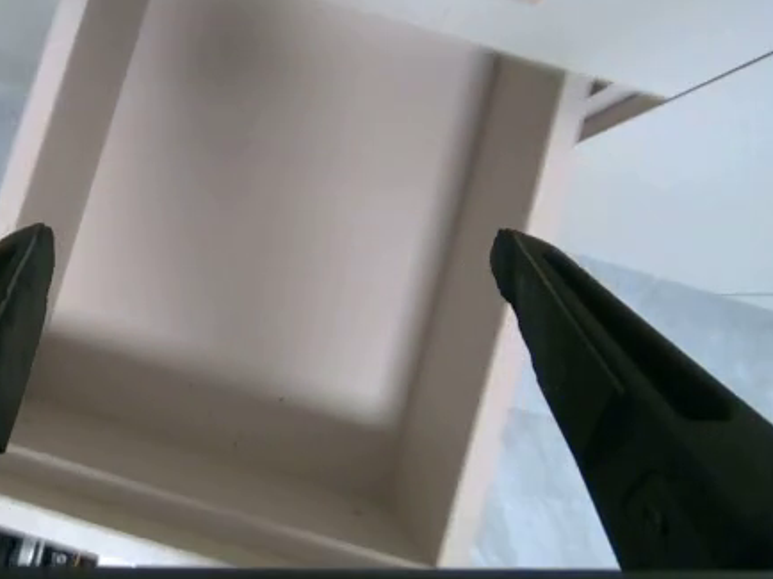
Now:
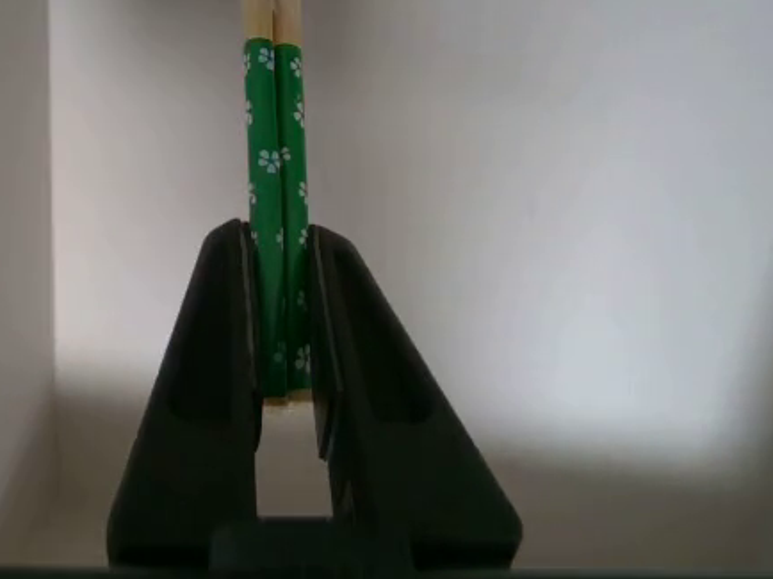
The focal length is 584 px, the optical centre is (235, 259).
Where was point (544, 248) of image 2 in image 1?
[312, 293]
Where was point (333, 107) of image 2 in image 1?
[227, 210]
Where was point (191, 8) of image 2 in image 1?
[173, 156]
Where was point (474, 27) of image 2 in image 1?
[290, 189]
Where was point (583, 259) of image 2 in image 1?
[329, 301]
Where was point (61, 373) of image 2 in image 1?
[56, 324]
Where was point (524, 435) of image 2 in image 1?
[298, 395]
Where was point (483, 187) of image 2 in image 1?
[288, 259]
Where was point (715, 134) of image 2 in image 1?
[383, 253]
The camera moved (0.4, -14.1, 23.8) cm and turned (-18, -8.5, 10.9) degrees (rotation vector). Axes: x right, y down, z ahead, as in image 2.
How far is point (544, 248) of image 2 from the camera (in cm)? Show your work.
Same point in image 1: (312, 293)
Lens distortion: small
With the camera's turn undone = (312, 293) rotated by (18, 8.5, -10.9) degrees = (394, 80)
Parallax in y = 80 - 248 = -168 px
Pixels from centre = 80 - 259 = -179 px
Depth = (focal length * move down - pixels from centre * move ahead) / parallax = (584 * (-14.1) - (-179) * 23.8) / (-168) = (-8234.4 - (-4260.2)) / (-168) = -3974.2 / (-168) = 23.7 cm
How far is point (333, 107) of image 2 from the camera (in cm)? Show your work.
Same point in image 1: (227, 210)
Lens distortion: small
With the camera's turn undone = (227, 210) rotated by (18, 8.5, -10.9) degrees = (289, 7)
Parallax in y = 7 - 107 = -100 px
Pixels from centre = 7 - 259 = -252 px
Depth = (focal length * move down - pixels from centre * move ahead) / parallax = (584 * (-14.1) - (-252) * 23.8) / (-100) = (-8234.4 - (-5997.6)) / (-100) = -2236.8 / (-100) = 22.4 cm
